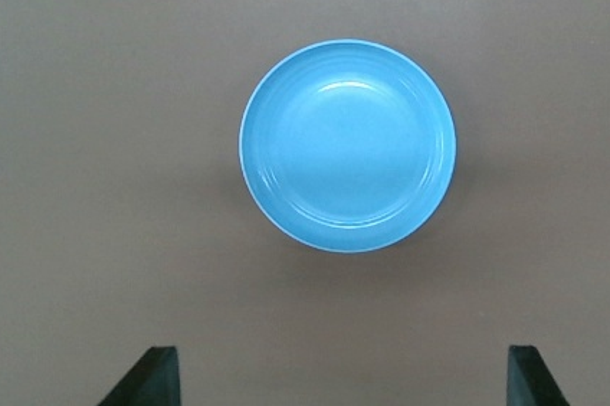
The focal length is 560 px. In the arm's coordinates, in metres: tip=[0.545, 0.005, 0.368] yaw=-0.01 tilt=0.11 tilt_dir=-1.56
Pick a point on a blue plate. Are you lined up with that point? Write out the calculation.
Blue plate: pixel (348, 133)
Going straight down, the gripper lands at: (368, 137)
Offset right in the picture ~ -0.018 m
Offset up in the picture ~ 0.005 m
Picture right, in the arm's axes = (cos(yaw), sin(yaw)) = (cos(-0.01), sin(-0.01)) = (1.000, -0.010)
Picture up, in the arm's axes = (-sin(yaw), cos(yaw)) = (0.010, 1.000)
Move = offset right * picture right + offset up * picture up = -0.018 * (1.000, -0.010) + 0.005 * (0.010, 1.000) = (-0.018, 0.005) m
Target = tip + move = (0.545, 0.005) + (-0.018, 0.005) = (0.527, 0.010) m
Length of the move = sqrt((-0.018)**2 + 0.005**2) = 0.019 m
Lined up (within 0.02 m)? 0.019 < 0.02, so yes
